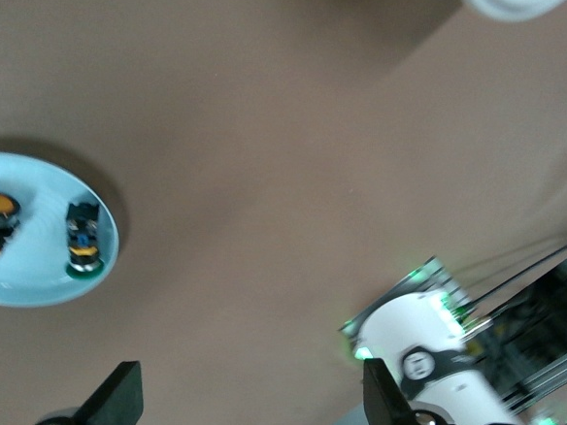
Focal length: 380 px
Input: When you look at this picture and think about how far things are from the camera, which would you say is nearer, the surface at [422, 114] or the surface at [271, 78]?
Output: the surface at [271, 78]
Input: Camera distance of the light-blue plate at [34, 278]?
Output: 42.2 cm
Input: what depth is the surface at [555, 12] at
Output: 42.2 cm
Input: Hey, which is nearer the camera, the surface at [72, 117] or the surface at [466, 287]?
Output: the surface at [72, 117]
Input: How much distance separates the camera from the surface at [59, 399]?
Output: 53.9 cm
